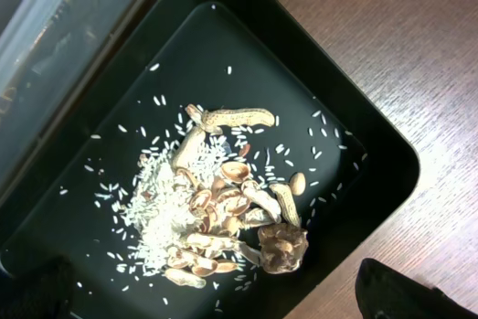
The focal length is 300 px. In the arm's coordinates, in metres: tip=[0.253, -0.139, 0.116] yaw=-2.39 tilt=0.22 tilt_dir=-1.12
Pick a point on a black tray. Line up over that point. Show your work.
Black tray: at (193, 37)
Where the gripper would land: (203, 176)
Gap right in the image ≈ -0.005 m
Gap up in the image ≈ 0.094 m
Image right, in the arm's axes = (cos(yaw), sin(yaw)) = (cos(-2.39), sin(-2.39)) = (-0.731, -0.683)
Image up, in the arm's axes = (-sin(yaw), cos(yaw)) = (0.683, -0.731)
Move = gap right · image right + gap up · image up = -0.005 · (-0.731, -0.683) + 0.094 · (0.683, -0.731) = (0.068, -0.065) m
Goal = tip + move = (0.253, -0.139) + (0.068, -0.065) = (0.321, -0.204) m
Distance to move = √(0.068² + (-0.065)²) = 0.094 m
Lined up before the move (within 0.02 m)? 0.094 ≥ 0.02, so no
